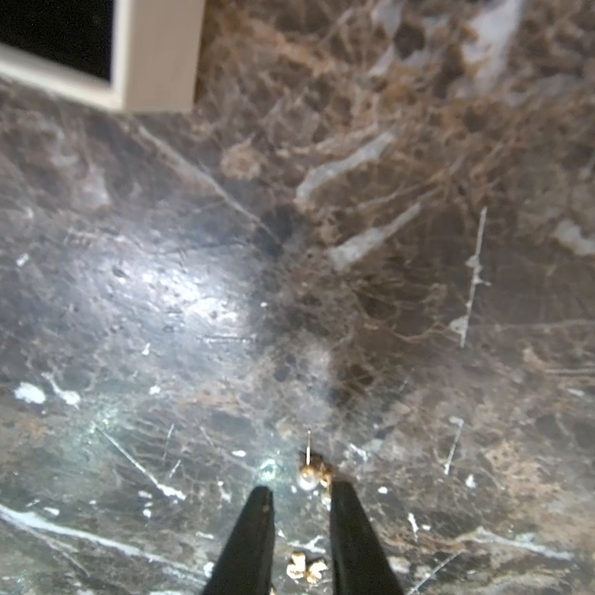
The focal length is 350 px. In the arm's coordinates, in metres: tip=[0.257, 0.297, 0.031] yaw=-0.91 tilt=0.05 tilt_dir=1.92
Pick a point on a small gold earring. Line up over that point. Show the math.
Small gold earring: pixel (312, 472)
Where the gripper would land: (307, 444)
Error right in the picture: about 0.002 m
Error up in the picture: about -0.013 m
Picture right, in the arm's axes = (cos(yaw), sin(yaw)) = (cos(-0.91), sin(-0.91)) = (0.614, -0.790)
Picture up, in the arm's axes = (-sin(yaw), cos(yaw)) = (0.790, 0.614)
Move = error right * picture right + error up * picture up = 0.002 * (0.614, -0.790) + (-0.013) * (0.790, 0.614) = (-0.009, -0.010) m
Goal = tip + move = (0.257, 0.297) + (-0.009, -0.010) = (0.248, 0.287) m
Distance to move = sqrt((-0.009)^2 + (-0.010)^2) = 0.013 m
Lined up before moving (within 0.02 m)? 0.013 < 0.02, so yes
